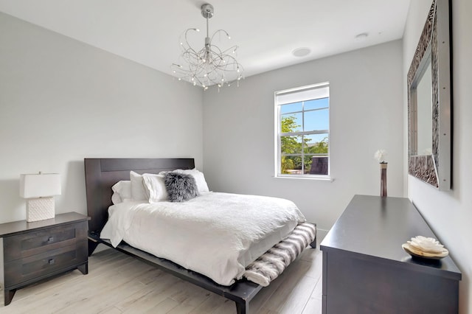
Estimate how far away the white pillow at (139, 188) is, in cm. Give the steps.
Edge pixels: (135, 171), (137, 201)
Physical span ≈ 38.6 cm
Apparent span = sqrt((137 - 135)^2 + (201 - 171)^2) = 30 px
Focal length ≈ 230 px
Distance = focal length * physical span / apparent span = 230 * 38.6 / 30 = 295.9 cm
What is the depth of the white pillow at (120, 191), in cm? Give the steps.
Edge pixels: (121, 180), (121, 201)
Physical span ≈ 28.8 cm
Apparent span = 201 - 180 = 21 px
Distance = focal length * physical span / apparent span = 230 * 28.8 / 21 = 315.4 cm
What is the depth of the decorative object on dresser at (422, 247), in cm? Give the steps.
Edge pixels: (402, 244), (448, 252)
Physical span ≈ 18.4 cm
Apparent span = sqrt((448 - 402)^2 + (252 - 244)^2) = 47 px
Distance = focal length * physical span / apparent span = 230 * 18.4 / 47 = 90.0 cm
